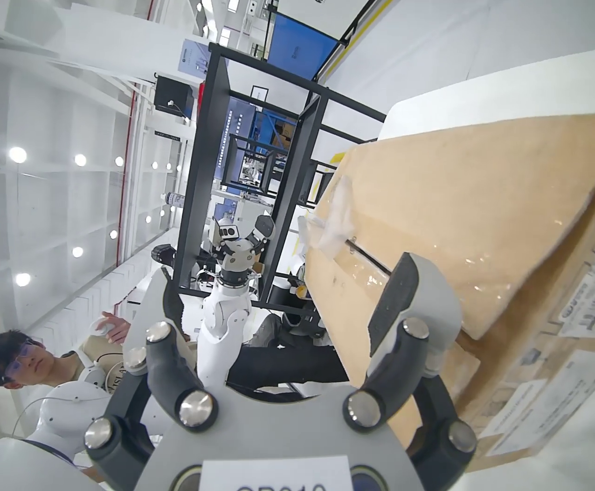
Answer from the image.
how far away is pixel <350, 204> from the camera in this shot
28.7 cm.
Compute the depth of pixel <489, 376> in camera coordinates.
Around 11.7 cm.
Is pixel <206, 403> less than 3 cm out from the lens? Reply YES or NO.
NO.
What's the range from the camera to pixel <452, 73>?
Estimated at 115.7 cm.
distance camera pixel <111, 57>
Around 283.9 cm.
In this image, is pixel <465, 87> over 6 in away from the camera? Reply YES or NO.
YES.
